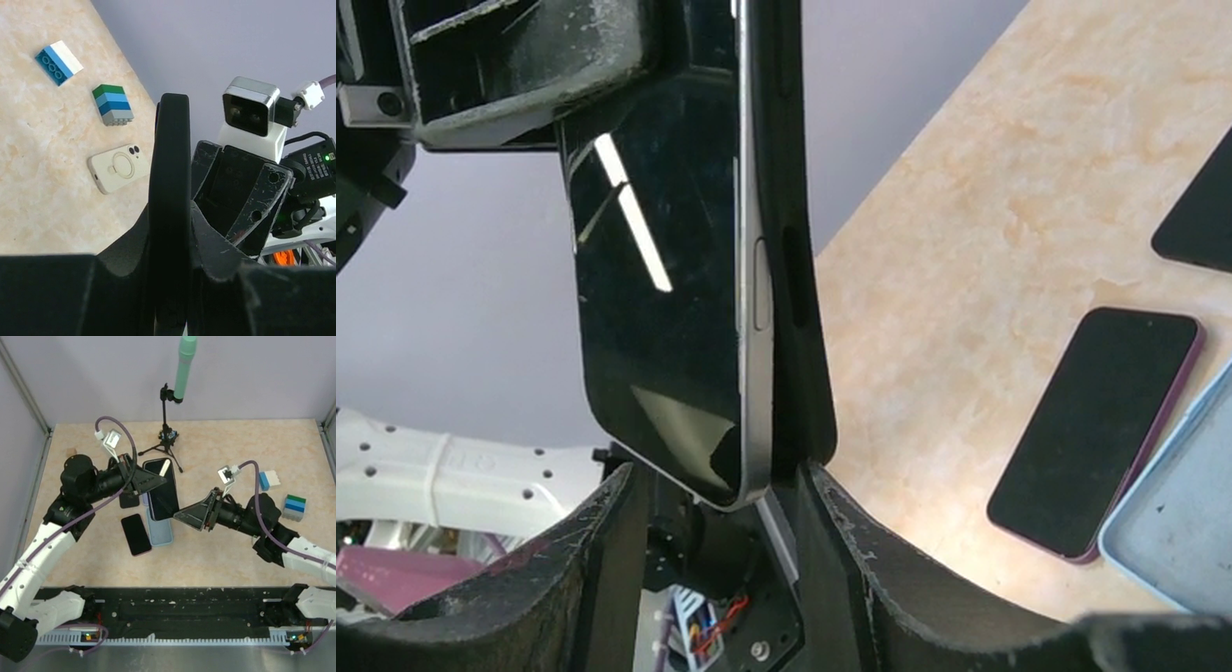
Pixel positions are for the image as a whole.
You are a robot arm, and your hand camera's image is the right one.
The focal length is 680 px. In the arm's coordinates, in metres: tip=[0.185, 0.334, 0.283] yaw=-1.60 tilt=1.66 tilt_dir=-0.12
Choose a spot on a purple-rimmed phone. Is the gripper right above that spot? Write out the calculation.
Purple-rimmed phone: at (1095, 431)
Going straight down, the gripper lands at: (721, 474)
Gap right in the picture ≈ 0.025 m
Gap up in the picture ≈ 0.158 m
Picture right, in the arm's axes = (cos(yaw), sin(yaw)) = (cos(-1.60), sin(-1.60)) = (-0.029, -1.000)
Picture up, in the arm's axes = (-sin(yaw), cos(yaw)) = (1.000, -0.029)
Move = gap right × picture right + gap up × picture up = 0.025 × (-0.029, -1.000) + 0.158 × (1.000, -0.029) = (0.157, -0.030) m
Goal = tip + move = (0.185, 0.334) + (0.157, -0.030) = (0.342, 0.304) m
Distance to move = √(0.157² + (-0.030)²) = 0.160 m
Lined up (within 0.02 m)? 0.160 ≥ 0.02, so no
